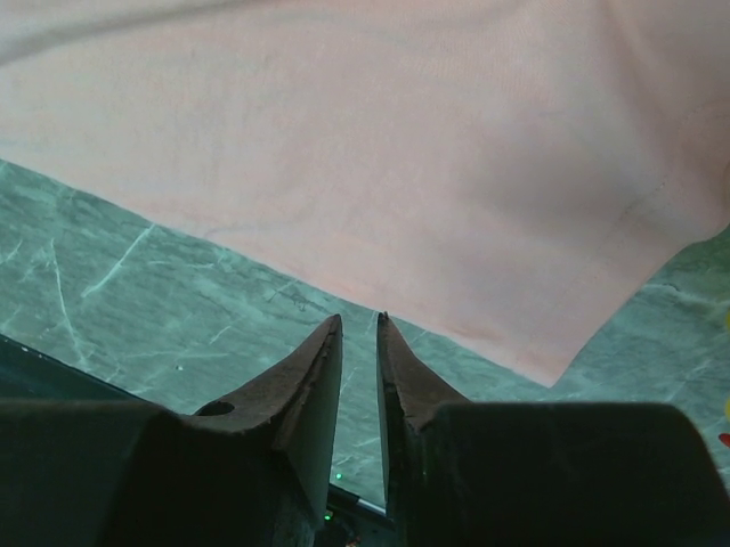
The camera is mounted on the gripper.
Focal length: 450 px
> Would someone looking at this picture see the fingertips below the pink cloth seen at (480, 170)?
yes
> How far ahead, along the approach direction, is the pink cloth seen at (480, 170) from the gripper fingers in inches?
2.9
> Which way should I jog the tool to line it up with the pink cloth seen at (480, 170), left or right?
right
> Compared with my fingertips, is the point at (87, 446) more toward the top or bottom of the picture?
bottom
